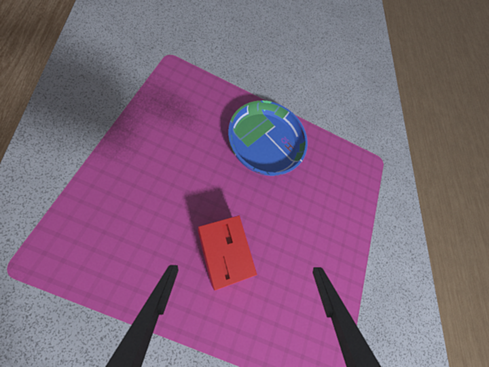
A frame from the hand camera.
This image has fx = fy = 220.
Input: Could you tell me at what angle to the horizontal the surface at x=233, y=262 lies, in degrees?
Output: 0
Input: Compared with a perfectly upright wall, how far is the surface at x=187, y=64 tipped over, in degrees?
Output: 89
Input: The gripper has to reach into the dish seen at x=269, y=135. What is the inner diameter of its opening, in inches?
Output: 4
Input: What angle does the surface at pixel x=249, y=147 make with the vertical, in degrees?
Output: 90
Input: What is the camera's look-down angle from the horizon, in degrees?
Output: 68
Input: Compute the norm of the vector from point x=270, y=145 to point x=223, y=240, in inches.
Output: 6
